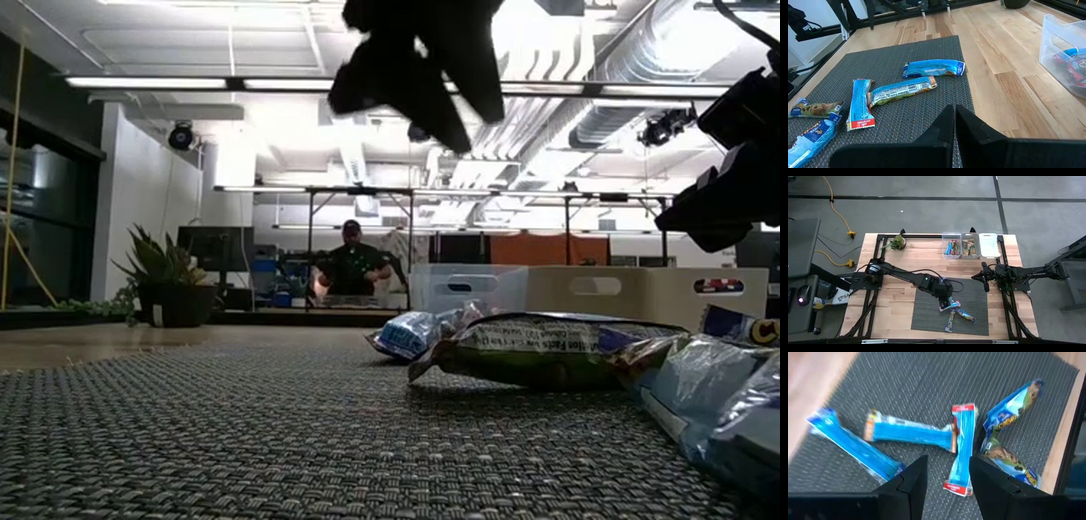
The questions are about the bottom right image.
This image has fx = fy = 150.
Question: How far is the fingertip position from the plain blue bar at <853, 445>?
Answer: Roughly 14.6 cm.

